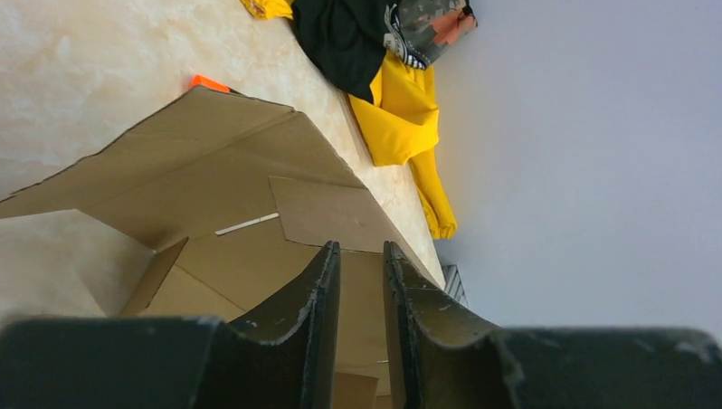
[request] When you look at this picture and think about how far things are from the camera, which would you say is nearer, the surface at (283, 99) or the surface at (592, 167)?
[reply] The surface at (283, 99) is the nearer one.
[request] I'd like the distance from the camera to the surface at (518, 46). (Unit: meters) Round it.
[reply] It's 0.69 metres away.
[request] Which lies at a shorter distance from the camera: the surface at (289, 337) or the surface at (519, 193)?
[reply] The surface at (289, 337) is nearer the lens.
